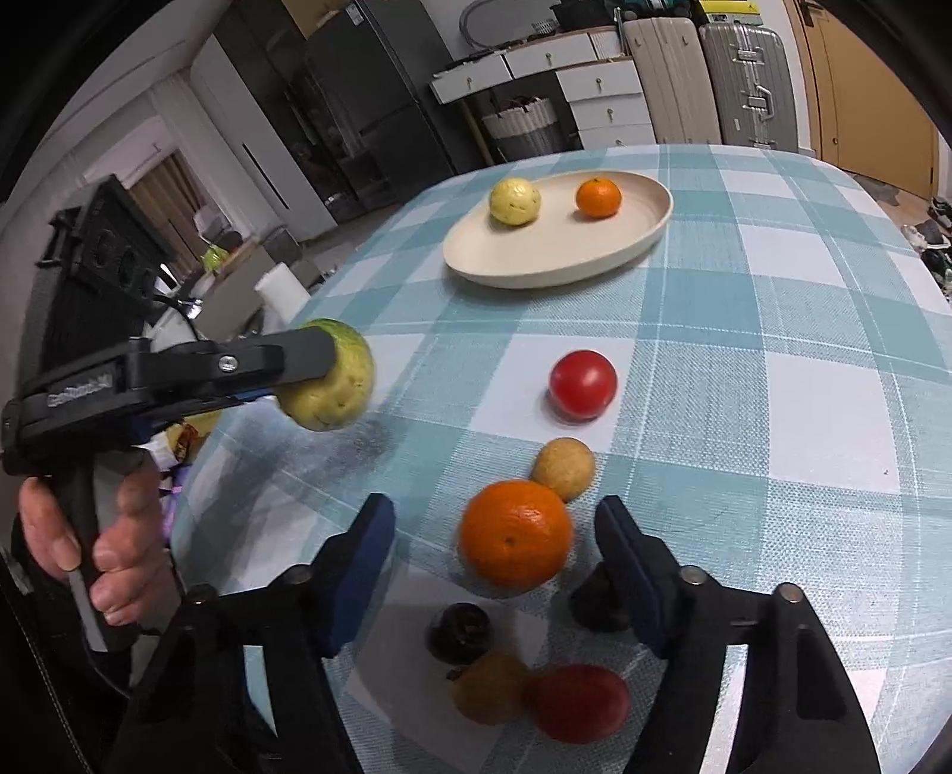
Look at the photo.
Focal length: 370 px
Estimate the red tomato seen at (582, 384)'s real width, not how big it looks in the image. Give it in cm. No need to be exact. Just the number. 3
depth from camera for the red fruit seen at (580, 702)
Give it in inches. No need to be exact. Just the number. 3
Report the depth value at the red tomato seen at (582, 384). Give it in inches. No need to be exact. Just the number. 6
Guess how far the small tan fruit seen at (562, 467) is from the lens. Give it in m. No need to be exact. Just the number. 0.14
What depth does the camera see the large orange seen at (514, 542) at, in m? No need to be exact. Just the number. 0.11
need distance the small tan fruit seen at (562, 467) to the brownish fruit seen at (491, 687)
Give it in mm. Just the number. 85
